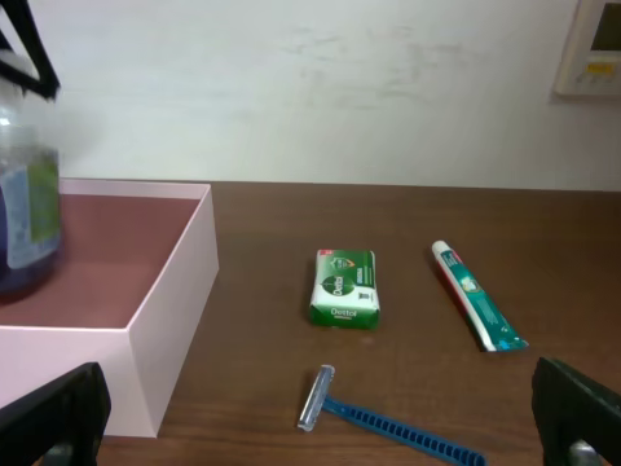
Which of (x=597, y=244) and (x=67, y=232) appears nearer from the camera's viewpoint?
(x=67, y=232)

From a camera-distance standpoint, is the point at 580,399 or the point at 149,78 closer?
the point at 580,399

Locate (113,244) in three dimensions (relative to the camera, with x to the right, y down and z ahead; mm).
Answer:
(-197, 11, 417)

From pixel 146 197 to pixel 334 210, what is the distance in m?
0.248

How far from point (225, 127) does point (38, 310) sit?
334mm

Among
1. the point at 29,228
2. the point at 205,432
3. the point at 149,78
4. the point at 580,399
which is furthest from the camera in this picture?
the point at 149,78

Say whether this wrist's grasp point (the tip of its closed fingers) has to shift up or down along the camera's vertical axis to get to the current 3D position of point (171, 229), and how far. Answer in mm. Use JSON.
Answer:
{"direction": "up", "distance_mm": 38}

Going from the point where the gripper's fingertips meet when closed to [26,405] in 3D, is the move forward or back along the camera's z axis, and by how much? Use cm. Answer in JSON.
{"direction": "back", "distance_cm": 2.4}

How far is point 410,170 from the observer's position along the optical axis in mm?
620

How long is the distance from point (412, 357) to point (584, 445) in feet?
0.842

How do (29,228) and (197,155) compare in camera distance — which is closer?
(29,228)

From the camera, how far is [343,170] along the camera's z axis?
0.621m

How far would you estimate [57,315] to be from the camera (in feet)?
1.180

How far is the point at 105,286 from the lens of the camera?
397 mm

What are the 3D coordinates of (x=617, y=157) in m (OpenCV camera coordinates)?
(0.447, -0.110, 0.605)

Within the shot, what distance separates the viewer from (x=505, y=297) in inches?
15.78

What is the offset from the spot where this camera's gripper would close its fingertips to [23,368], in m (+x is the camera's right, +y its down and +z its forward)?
(-0.157, 0.040, 0.134)

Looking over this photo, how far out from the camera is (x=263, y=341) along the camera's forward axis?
1.120ft

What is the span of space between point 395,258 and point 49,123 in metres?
0.515

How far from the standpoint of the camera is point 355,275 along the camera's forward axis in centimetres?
37.6

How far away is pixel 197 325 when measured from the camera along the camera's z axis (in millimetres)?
354

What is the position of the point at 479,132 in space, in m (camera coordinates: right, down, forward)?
(0.237, -0.141, 0.588)

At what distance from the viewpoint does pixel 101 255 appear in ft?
1.395

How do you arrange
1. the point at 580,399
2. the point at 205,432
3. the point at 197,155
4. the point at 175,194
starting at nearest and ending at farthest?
the point at 580,399
the point at 205,432
the point at 175,194
the point at 197,155

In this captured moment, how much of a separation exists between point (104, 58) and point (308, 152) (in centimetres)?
29.7

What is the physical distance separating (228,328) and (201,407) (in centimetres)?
7.9

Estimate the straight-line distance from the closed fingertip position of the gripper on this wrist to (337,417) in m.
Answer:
0.205
